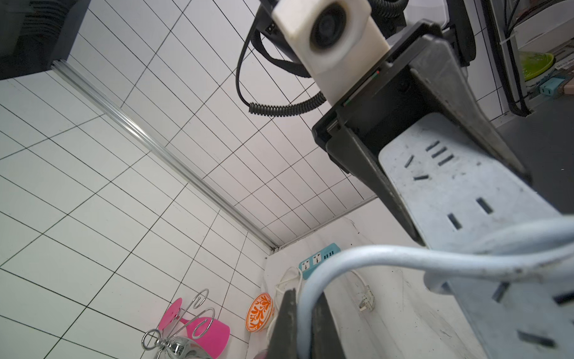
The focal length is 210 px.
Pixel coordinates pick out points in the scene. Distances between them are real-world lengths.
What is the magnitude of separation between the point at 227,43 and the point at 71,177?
1.643ft

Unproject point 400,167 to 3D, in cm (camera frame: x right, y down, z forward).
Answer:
(6.6, -0.6, 11.8)

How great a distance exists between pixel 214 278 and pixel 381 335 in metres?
0.524

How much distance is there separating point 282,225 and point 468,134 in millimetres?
870

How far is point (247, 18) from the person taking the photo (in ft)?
1.774

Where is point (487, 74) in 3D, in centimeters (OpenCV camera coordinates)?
(54.6, -26.8, 54.1)

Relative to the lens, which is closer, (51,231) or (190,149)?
(51,231)

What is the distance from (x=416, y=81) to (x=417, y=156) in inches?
1.89

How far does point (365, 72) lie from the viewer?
0.484 ft

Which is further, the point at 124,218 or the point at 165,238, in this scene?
the point at 165,238

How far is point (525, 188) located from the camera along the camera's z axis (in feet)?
0.251

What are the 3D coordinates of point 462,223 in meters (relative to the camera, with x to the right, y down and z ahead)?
(0.077, 0.018, 0.087)

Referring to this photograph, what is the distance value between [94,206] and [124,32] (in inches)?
16.78

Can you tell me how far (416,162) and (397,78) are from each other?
54mm

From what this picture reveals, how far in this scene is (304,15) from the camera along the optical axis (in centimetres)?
9.0

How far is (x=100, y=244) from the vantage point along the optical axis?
1.799 feet

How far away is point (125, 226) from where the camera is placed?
60.3 cm

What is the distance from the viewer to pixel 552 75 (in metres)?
0.518

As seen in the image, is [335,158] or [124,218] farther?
[124,218]

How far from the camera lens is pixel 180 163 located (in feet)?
2.608

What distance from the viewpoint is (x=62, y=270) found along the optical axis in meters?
0.486

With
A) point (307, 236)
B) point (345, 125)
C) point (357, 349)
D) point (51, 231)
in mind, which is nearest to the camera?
point (345, 125)

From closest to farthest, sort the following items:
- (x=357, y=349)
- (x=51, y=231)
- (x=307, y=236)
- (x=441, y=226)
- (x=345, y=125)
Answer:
1. (x=441, y=226)
2. (x=345, y=125)
3. (x=357, y=349)
4. (x=51, y=231)
5. (x=307, y=236)
